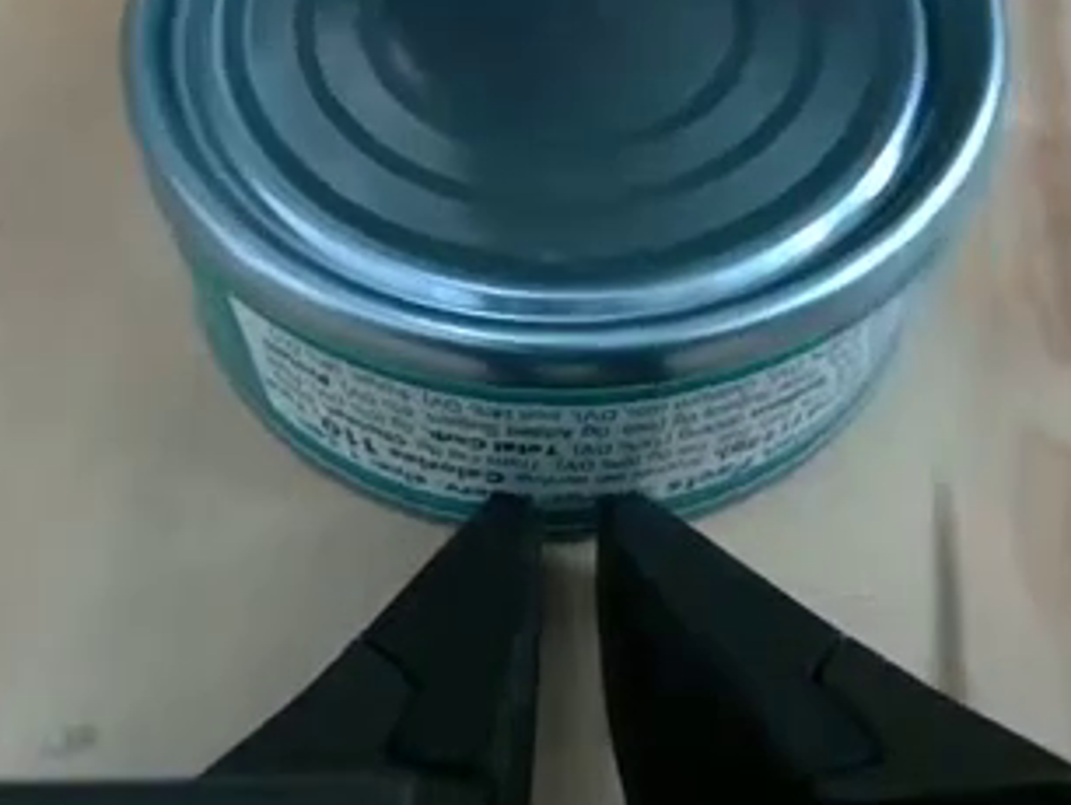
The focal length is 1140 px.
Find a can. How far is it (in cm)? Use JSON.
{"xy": [568, 33], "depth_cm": 10.3}
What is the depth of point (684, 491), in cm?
10.6
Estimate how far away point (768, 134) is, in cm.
9.7
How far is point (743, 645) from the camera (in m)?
0.07
